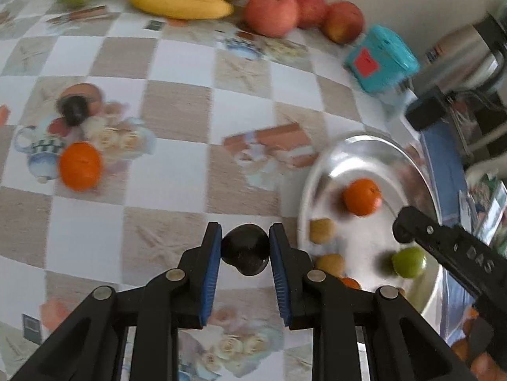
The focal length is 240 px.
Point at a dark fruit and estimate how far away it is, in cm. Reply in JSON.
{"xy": [245, 250], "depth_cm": 11.8}
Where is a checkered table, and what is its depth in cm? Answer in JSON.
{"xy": [175, 93], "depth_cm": 22.1}
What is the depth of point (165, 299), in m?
0.068
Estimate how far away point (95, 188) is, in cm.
17.1
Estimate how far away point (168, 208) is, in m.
0.185
